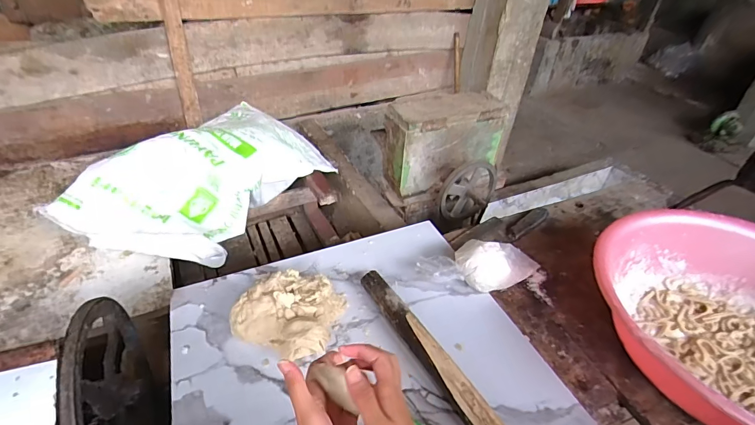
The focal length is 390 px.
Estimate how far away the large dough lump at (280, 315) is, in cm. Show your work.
Endpoints: (238, 298), (330, 340)
True size ≈ 15.3 cm
Apparent size = √((330 - 238)² + (340 - 298)²) = 101 px
Distance = focal length × true size / apparent size = 390 × 15.3 / 101 = 59.1 cm
